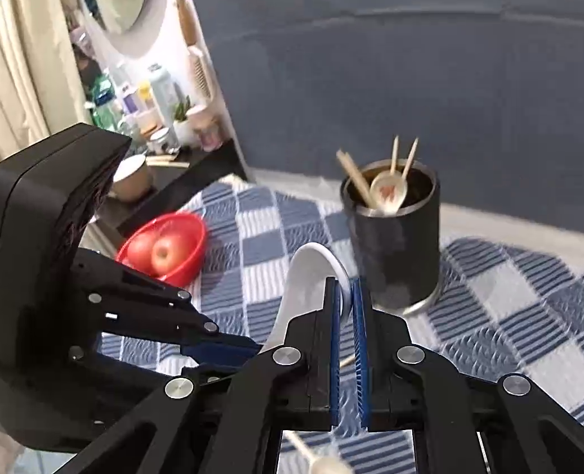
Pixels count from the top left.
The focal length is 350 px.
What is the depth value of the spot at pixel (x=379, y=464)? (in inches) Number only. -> 11.1
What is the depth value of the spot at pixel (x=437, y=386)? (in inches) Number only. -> 2.7
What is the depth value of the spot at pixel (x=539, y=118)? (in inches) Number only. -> 13.0
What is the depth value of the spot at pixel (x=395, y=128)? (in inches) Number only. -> 19.4
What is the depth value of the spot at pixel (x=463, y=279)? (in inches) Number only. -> 16.4
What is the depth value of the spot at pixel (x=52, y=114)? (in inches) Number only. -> 36.4
